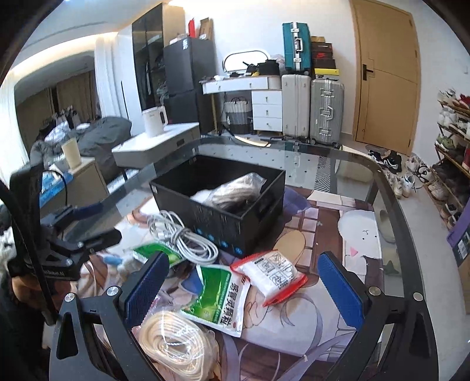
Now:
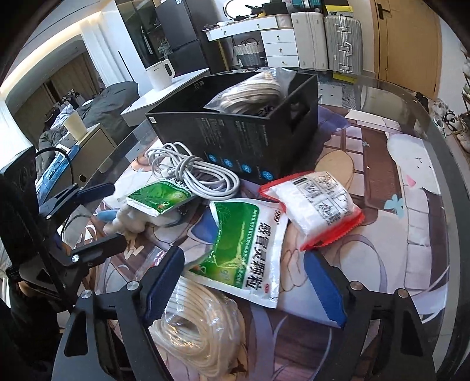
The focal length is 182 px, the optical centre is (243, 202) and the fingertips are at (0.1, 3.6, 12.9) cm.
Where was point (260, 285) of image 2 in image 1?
[230, 322]
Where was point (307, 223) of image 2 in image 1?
[265, 288]
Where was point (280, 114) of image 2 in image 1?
[251, 213]
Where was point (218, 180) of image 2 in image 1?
[203, 250]
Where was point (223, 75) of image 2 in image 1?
[213, 156]
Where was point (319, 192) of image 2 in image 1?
[272, 267]
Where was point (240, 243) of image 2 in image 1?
[217, 295]
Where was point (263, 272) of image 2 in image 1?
[232, 314]
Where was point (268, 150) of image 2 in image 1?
[240, 237]
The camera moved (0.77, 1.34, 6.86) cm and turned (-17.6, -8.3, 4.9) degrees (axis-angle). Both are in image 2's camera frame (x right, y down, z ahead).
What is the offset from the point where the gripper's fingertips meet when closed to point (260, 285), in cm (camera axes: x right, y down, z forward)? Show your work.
In image 1: (230, 322)
Lens distortion: too large to triangulate
Depth ≈ 10.9 cm
Right of the camera ≈ 1.1 cm
Down from the camera ≈ 5.4 cm
From the fingertips = (right, down, depth) - fingertips = (1.1, 5.4, 10.9) - (0.1, 3.6, 12.9) = (1.0, 1.8, -2.0) cm
Between the fingers? maybe
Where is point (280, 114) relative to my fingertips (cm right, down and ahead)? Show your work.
In image 1: (251, 213)
Lens distortion: too large to triangulate
Depth ≈ 11.6 cm
Right of the camera ≈ 2.6 cm
Down from the camera ≈ -6.3 cm
From the fingertips = (right, down, depth) - fingertips = (2.6, -6.3, 11.6) - (0.1, 3.6, 12.9) = (2.5, -9.9, -1.3) cm
Between the fingers? no
